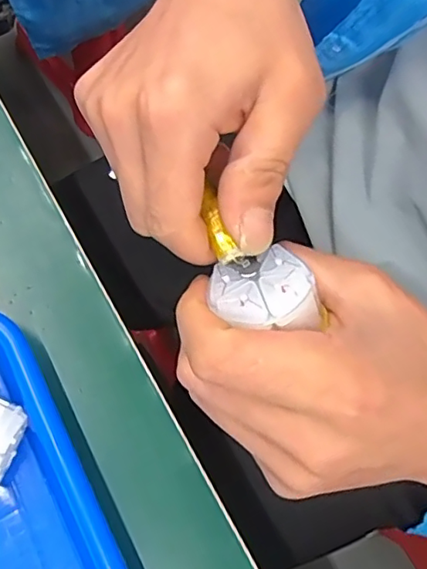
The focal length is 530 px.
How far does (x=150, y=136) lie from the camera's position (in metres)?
0.18

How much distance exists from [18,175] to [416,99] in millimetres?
253

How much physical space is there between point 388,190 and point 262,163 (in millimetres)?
237

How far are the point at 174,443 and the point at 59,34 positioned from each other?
0.66 meters

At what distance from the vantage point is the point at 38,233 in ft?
0.95

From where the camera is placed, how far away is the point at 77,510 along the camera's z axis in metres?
0.26

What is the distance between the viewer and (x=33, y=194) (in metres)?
0.29

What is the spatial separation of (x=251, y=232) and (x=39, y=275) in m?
0.14

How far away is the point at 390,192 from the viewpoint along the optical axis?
1.338 ft

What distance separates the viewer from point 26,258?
285 millimetres

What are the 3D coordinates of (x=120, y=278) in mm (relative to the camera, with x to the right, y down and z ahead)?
(-102, -10, 560)

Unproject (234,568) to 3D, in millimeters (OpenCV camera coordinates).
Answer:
(5, 122, 266)

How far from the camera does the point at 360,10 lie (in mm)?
298

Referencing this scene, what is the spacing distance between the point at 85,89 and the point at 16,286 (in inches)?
4.72

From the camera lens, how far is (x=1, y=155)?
0.30 metres

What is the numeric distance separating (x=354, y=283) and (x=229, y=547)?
13.6cm

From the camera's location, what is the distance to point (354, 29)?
0.31 m

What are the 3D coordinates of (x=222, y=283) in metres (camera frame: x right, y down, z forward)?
(0.001, -0.002, 0.209)
